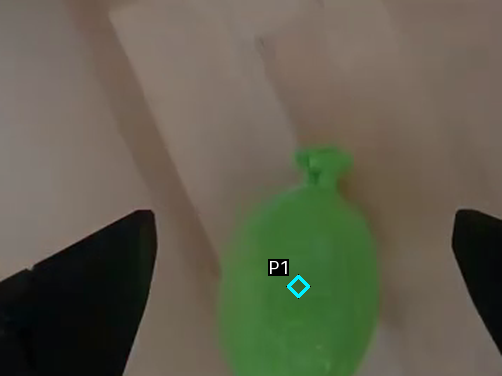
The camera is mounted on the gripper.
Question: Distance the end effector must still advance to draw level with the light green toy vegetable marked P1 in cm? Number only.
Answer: 1.9

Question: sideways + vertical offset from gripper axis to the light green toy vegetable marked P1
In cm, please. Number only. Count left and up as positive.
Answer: [0.1, -2.8]

